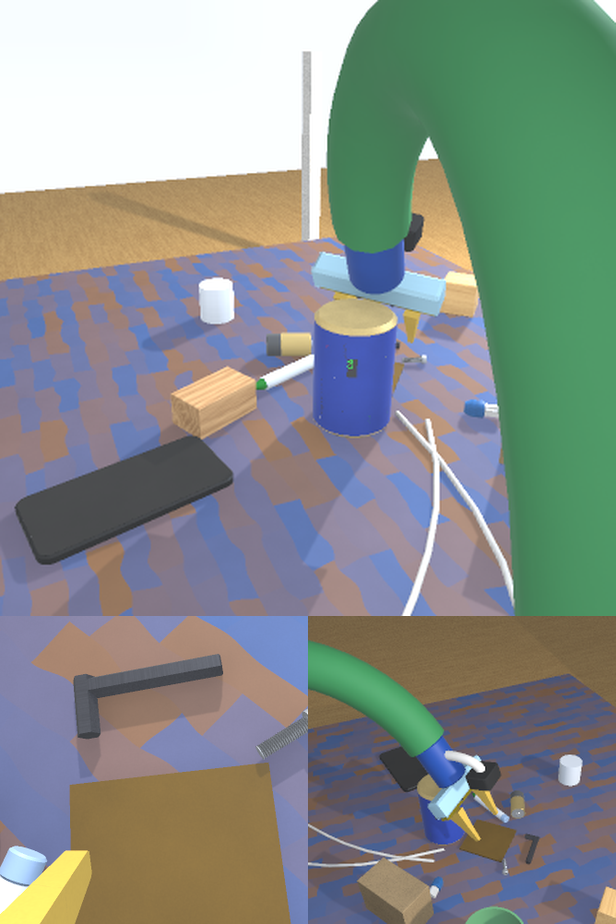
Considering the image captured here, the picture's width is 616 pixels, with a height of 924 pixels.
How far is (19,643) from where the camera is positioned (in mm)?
179

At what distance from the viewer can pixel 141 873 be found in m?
0.147

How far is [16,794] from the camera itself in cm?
16.6

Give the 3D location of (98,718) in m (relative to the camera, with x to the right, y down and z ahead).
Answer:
(-0.021, -0.020, 0.160)

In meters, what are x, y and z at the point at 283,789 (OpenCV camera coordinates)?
(0.048, 0.007, 0.144)

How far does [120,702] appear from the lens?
0.164 metres

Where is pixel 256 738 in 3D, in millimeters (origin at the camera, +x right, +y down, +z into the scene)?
(39, -12, 150)

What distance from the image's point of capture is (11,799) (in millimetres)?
166

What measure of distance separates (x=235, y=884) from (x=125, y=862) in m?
0.040

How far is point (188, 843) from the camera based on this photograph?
14.5cm

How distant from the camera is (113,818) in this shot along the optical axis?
0.153 meters

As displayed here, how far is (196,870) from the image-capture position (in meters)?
0.143

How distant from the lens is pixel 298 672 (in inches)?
5.93
